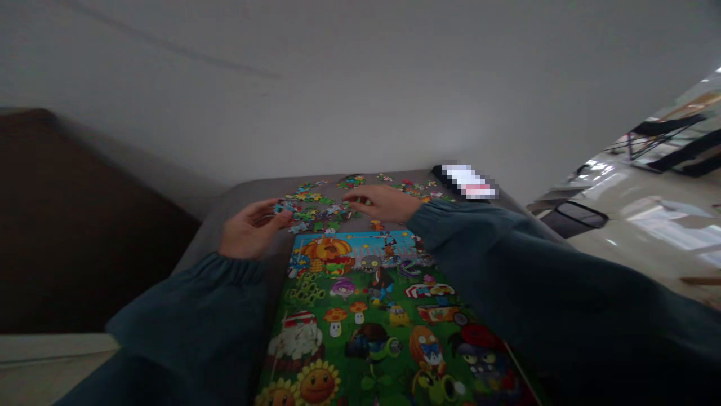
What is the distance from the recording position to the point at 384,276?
28.7 cm

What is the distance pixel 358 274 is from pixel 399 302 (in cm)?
7.6

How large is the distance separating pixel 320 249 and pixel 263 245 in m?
0.108

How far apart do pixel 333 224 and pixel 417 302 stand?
0.225m

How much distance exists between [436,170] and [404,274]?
1.327 ft

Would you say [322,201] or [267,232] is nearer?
[267,232]

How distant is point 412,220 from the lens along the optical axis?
0.784ft

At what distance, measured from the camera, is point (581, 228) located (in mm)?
1079

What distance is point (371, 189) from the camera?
0.894 ft

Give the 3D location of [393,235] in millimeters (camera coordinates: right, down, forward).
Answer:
(55, 83, 355)

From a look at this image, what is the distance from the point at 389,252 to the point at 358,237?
70 millimetres

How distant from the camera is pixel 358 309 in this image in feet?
0.810

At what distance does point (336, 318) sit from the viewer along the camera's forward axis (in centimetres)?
23.9

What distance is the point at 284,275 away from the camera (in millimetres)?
280

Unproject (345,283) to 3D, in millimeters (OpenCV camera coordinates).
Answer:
(-31, 162, 274)

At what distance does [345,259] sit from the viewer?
31.0cm

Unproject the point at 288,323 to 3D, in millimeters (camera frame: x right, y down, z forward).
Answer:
(-99, 205, 232)

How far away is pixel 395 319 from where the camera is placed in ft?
0.790

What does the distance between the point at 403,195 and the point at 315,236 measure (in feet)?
0.660
